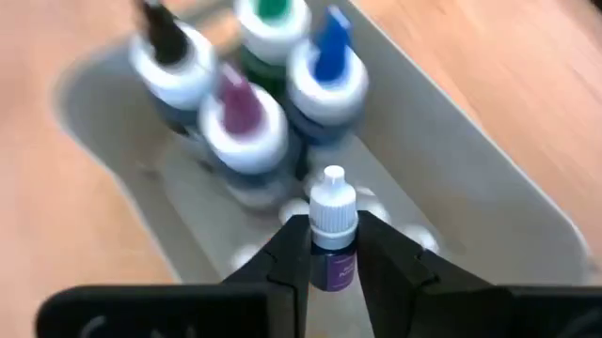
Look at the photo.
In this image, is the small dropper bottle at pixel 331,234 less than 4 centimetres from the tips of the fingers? yes
